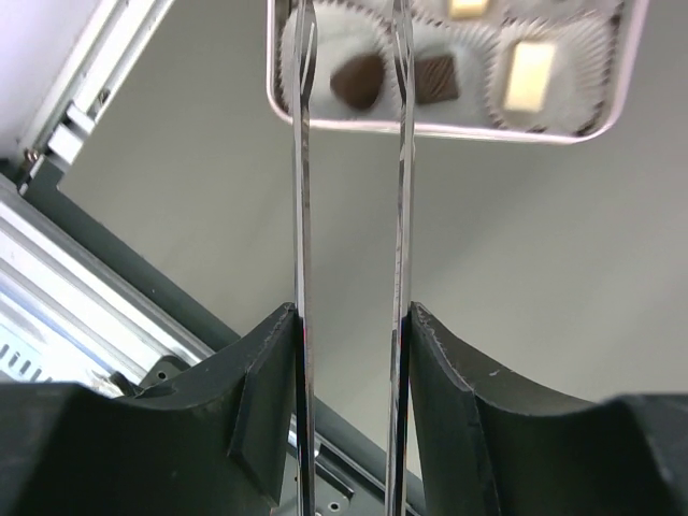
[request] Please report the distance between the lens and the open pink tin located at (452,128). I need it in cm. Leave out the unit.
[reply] 22.2
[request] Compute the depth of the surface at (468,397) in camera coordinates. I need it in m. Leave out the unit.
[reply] 0.071
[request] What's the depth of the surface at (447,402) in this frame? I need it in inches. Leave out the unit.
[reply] 3.3
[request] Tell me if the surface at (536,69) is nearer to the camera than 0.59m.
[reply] Yes
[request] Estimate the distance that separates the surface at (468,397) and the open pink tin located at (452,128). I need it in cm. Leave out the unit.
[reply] 18.0
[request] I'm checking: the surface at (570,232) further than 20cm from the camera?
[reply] Yes
